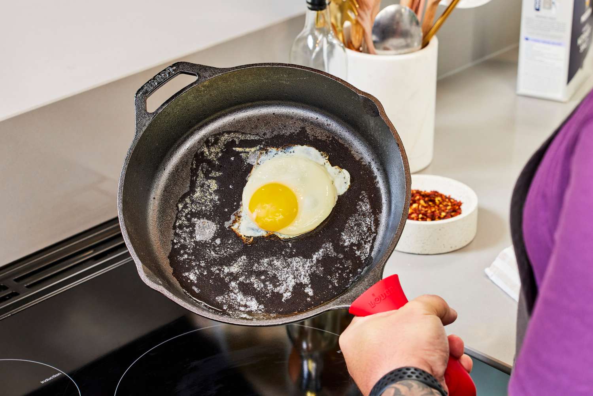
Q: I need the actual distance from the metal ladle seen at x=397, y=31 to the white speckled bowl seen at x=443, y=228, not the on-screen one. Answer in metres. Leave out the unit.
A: 0.232
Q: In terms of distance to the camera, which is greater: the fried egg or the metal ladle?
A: metal ladle
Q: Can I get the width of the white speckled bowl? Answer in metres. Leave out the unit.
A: 0.090
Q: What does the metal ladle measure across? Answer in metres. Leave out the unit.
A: 0.061
